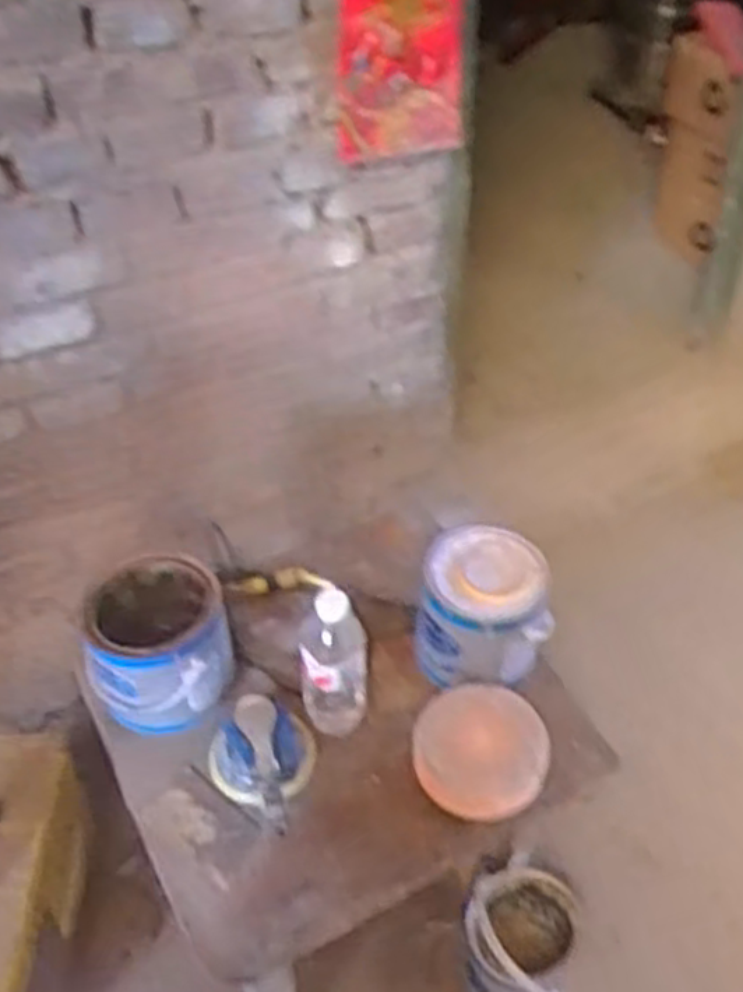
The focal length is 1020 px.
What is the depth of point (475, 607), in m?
1.213
